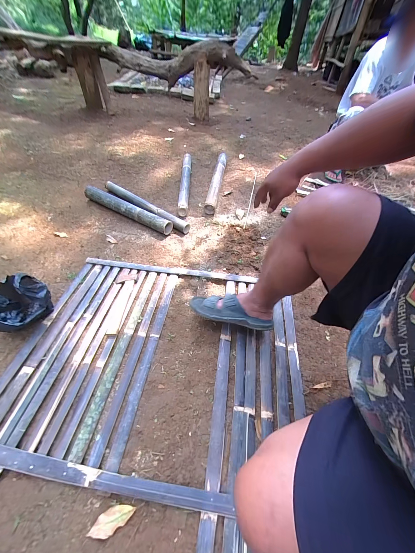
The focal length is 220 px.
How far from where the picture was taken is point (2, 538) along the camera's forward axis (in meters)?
0.46

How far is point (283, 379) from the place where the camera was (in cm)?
66.7

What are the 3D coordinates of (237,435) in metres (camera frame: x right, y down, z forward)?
(0.080, 0.421, 0.575)

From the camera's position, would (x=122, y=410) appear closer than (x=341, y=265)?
No

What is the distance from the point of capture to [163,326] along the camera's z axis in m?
0.79

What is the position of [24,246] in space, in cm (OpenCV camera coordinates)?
(-85.7, -14.3, 102.0)

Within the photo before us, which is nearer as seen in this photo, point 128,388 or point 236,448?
point 236,448

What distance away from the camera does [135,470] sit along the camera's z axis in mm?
537

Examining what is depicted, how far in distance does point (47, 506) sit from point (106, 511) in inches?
5.23

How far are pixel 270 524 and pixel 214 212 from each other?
3.853ft

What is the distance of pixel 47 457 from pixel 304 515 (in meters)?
0.59

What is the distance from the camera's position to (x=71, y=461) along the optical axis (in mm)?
525

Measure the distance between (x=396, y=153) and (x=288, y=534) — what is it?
562mm

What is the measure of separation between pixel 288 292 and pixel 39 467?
0.73 meters

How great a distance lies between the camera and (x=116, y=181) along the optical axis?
4.781 feet

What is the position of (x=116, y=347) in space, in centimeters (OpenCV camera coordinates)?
(-29.8, 23.2, 71.3)

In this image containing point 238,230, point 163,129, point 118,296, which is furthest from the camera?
point 163,129

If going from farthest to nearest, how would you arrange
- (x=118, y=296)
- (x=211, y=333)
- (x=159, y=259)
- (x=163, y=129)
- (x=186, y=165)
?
(x=163, y=129) → (x=186, y=165) → (x=159, y=259) → (x=118, y=296) → (x=211, y=333)

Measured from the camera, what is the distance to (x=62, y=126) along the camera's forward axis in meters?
1.99

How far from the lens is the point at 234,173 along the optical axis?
5.250 ft

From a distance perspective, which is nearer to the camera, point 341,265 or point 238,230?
point 341,265

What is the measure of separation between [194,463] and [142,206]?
114.0cm

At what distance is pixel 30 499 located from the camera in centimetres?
49.5
